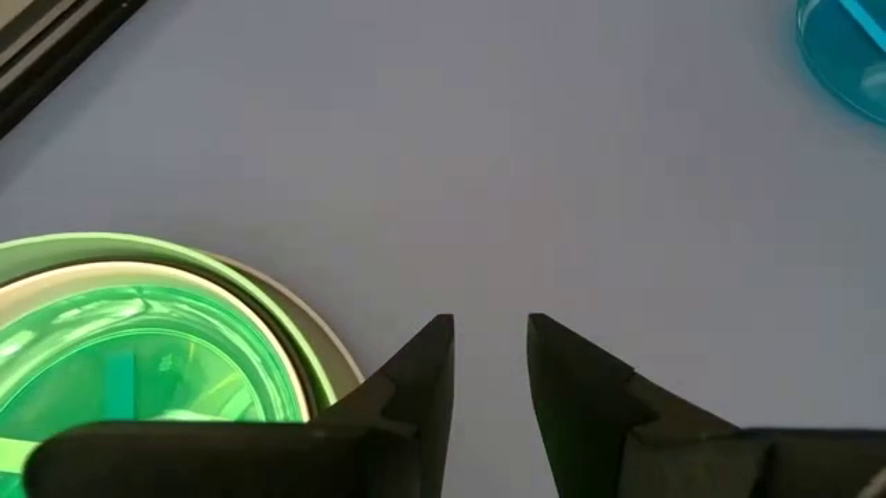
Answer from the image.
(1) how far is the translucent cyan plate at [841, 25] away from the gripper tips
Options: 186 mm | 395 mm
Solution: 395 mm
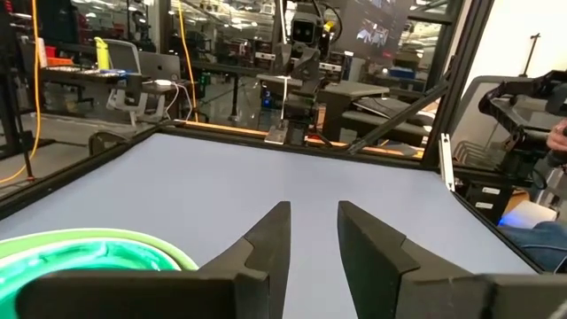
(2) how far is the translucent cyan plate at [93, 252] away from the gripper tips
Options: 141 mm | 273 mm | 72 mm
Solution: 273 mm
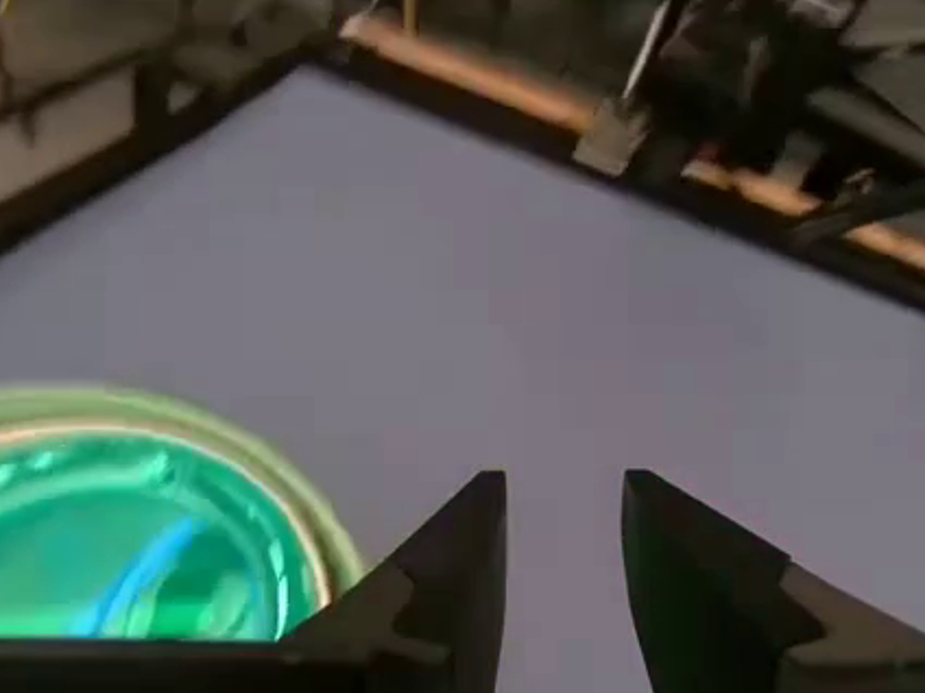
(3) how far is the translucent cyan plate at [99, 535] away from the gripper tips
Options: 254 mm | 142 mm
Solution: 254 mm
